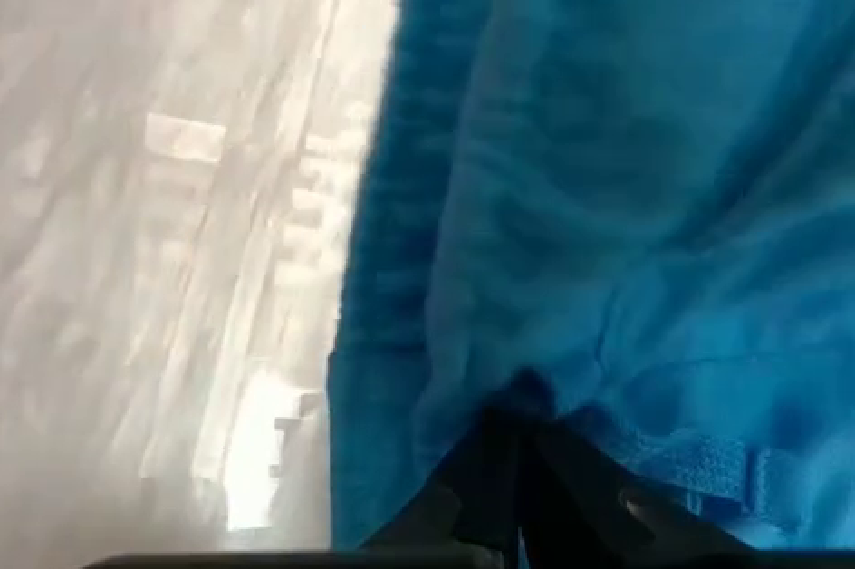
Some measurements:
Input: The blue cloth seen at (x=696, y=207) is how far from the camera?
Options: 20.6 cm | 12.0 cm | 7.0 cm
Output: 12.0 cm
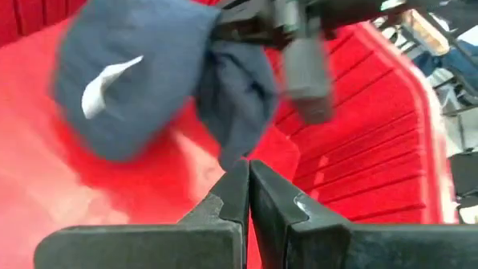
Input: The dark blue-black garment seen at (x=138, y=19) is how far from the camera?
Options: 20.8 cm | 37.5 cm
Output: 20.8 cm
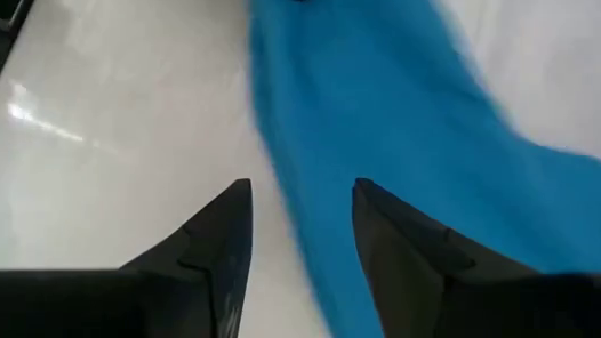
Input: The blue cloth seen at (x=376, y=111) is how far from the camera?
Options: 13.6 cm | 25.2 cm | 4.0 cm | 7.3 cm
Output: 25.2 cm
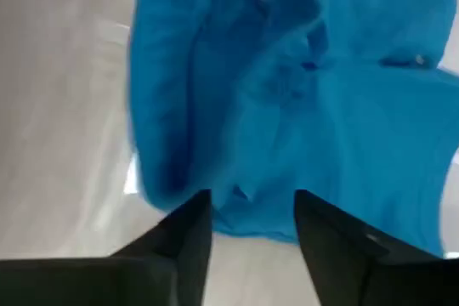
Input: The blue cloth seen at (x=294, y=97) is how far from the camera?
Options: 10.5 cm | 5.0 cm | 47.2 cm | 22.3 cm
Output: 22.3 cm
